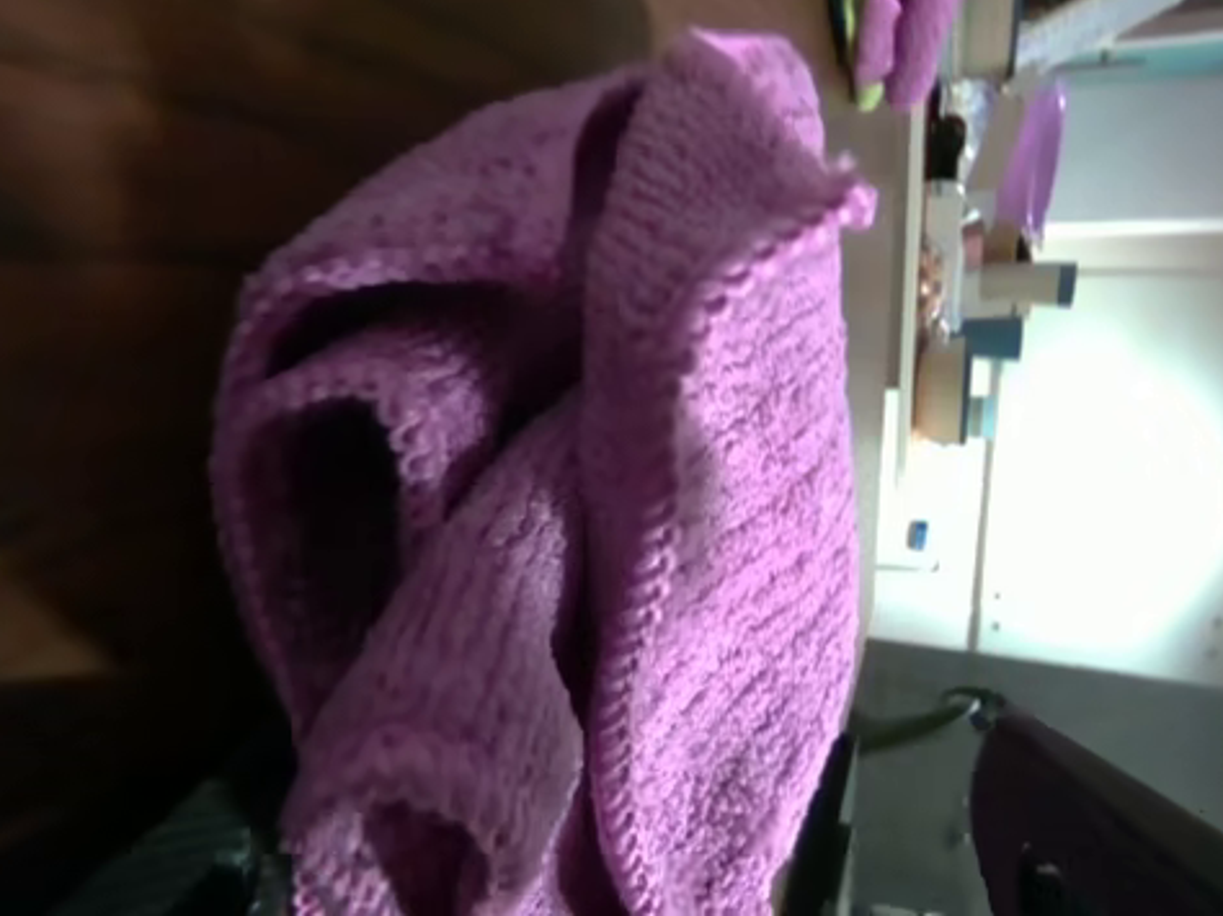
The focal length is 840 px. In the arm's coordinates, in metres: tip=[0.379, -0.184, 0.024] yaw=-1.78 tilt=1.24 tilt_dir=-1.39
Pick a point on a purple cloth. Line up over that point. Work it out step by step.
Purple cloth: at (568, 504)
Where the gripper would land: (619, 749)
Gap right in the image ≈ -0.017 m
Gap up in the image ≈ 0.030 m
Image right, in the arm's axes = (cos(yaw), sin(yaw)) = (cos(-1.78), sin(-1.78)) = (-0.208, -0.978)
Image up, in the arm's axes = (-sin(yaw), cos(yaw)) = (0.978, -0.208)
Move = gap right · image right + gap up · image up = -0.017 · (-0.208, -0.978) + 0.030 · (0.978, -0.208) = (0.033, 0.010) m
Target = tip + move = (0.379, -0.184) + (0.033, 0.010) = (0.412, -0.174) m
Distance to move = √(0.033² + 0.010²) = 0.034 m
Lined up already (within 0.02 m)? 0.034 ≥ 0.02, so no
